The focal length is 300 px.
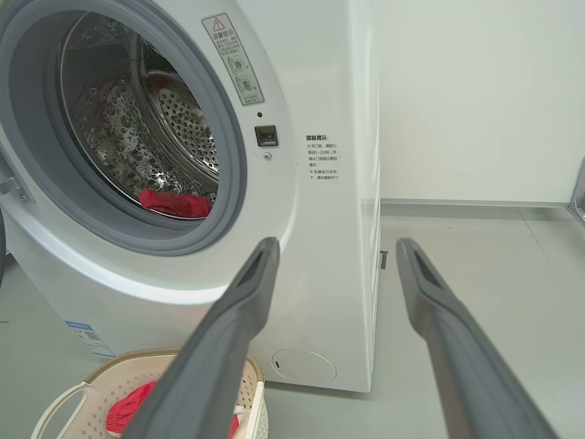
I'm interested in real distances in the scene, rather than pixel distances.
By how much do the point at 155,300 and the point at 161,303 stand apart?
11 mm

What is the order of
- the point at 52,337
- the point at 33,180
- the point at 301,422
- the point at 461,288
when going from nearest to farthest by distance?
the point at 33,180 < the point at 301,422 < the point at 461,288 < the point at 52,337

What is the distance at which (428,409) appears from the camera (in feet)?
1.50

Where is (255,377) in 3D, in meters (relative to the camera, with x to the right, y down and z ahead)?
(-0.052, 0.224, 0.431)

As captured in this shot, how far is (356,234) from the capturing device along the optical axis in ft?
1.03

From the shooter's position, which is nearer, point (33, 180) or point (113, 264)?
point (33, 180)

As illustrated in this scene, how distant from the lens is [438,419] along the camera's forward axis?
43.6 centimetres

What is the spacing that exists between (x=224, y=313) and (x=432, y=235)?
2.896 feet

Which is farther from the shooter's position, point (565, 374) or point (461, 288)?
point (461, 288)

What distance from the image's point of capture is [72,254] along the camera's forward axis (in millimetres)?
479

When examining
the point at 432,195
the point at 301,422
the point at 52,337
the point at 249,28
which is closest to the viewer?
the point at 249,28

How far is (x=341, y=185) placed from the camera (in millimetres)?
287

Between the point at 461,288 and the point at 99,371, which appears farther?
the point at 461,288

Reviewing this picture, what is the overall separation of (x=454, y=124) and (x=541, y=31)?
0.26m

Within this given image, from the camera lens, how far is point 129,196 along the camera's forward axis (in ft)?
1.65

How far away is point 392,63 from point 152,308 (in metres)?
0.73

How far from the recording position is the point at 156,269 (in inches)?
18.06

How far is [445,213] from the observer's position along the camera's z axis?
93.2 cm

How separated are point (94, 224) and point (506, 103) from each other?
88.5cm

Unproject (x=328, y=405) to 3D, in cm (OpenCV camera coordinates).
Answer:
(6.1, 30.9, 49.1)

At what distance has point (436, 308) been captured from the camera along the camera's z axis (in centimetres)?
7.1

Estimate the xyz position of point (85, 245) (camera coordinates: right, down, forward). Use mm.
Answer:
(-304, 38, 471)

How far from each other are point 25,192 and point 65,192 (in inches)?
2.38
